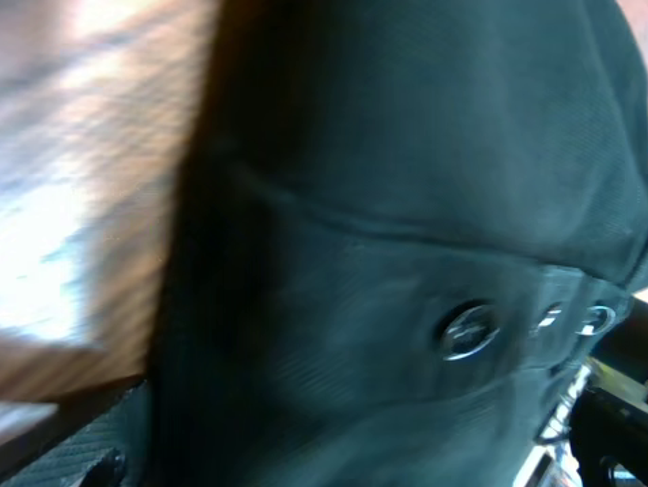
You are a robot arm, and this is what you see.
- The fabric at (428, 174) sits on which side of the fingers, left or right?
- Right
- As the gripper's camera sees it, which way, up or down, to aim at the fabric at (428, 174)?
- Up
- How far off is the fabric at (428, 174) from whoever took this picture? No need to be exact.
- About 9 cm
